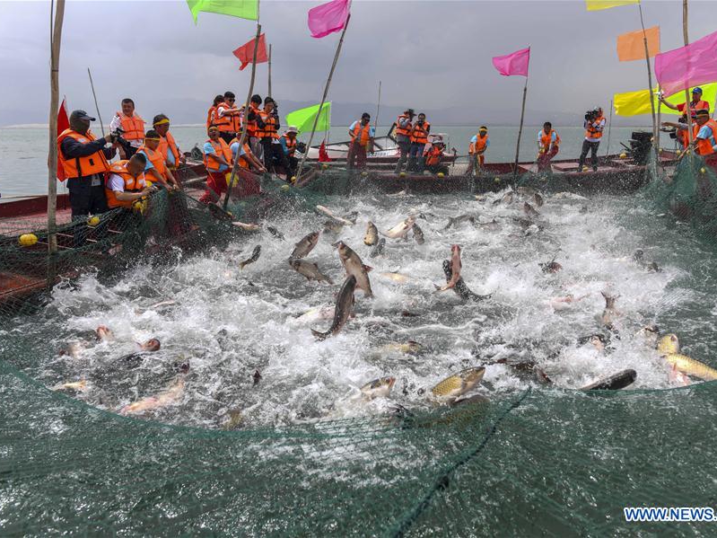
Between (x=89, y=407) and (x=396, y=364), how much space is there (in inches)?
124

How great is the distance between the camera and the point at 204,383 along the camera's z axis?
5286 millimetres

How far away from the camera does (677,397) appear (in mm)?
4187

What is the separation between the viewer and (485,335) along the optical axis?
21.0 feet

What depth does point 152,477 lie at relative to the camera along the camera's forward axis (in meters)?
3.65

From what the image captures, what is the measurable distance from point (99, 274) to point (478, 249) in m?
7.24

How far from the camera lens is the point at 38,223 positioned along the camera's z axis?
10.3m

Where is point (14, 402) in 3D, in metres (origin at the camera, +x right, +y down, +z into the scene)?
(-3.33, 1.30, 4.76)

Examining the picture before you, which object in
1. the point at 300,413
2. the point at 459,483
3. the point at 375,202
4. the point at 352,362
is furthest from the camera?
the point at 375,202

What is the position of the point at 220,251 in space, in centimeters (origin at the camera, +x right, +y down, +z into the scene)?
(-267, -35, 944)

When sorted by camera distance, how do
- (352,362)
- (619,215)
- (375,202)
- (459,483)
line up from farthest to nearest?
1. (375,202)
2. (619,215)
3. (352,362)
4. (459,483)

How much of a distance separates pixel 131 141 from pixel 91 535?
1001 cm

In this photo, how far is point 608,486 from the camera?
3370mm

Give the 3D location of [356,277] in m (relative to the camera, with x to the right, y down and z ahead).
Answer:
(-0.03, 0.14, 7.48)

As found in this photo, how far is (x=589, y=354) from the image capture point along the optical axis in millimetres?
5753

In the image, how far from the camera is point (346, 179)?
48.9 feet

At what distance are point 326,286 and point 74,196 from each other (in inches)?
168

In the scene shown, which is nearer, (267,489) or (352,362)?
(267,489)

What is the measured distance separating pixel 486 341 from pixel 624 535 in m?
3.21

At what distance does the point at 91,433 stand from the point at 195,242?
18.1ft

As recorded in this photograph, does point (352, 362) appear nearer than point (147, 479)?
No

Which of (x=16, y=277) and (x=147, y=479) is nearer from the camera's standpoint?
(x=147, y=479)

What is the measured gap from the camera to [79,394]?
500 cm
